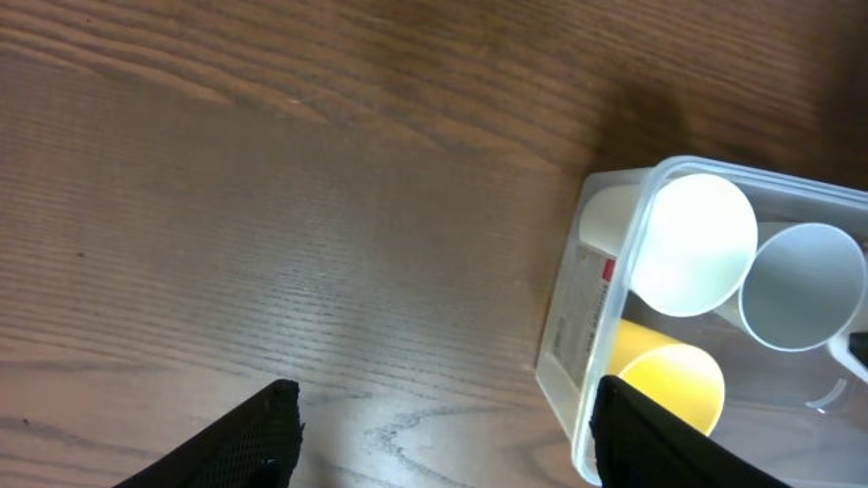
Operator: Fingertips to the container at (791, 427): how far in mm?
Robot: 442 millimetres
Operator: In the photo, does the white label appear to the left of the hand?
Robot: No
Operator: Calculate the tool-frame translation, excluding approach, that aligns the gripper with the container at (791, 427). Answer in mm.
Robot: 311 millimetres right and 240 millimetres down
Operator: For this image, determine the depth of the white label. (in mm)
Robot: 277 millimetres
